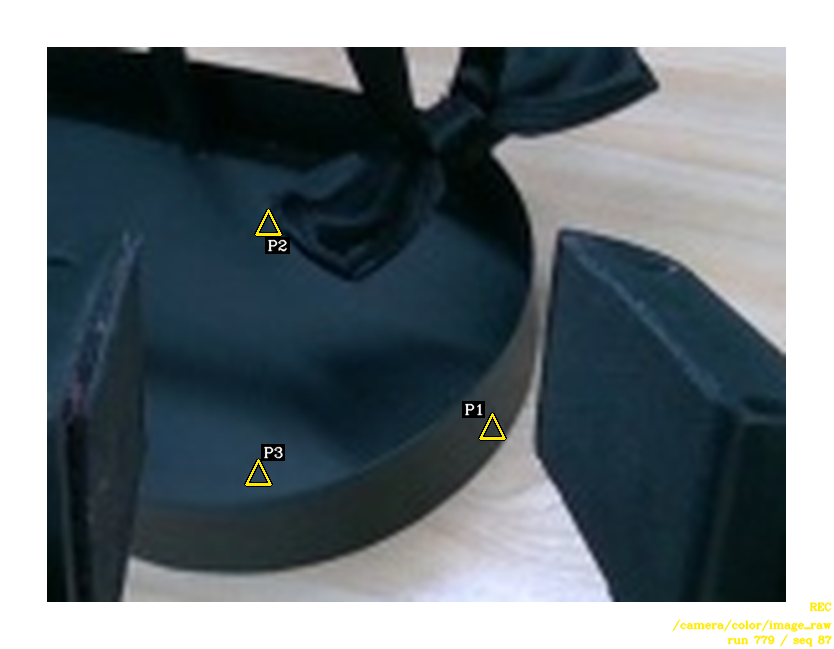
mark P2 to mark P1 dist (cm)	11.2
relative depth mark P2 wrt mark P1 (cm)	7.2
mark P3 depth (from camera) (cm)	28.1
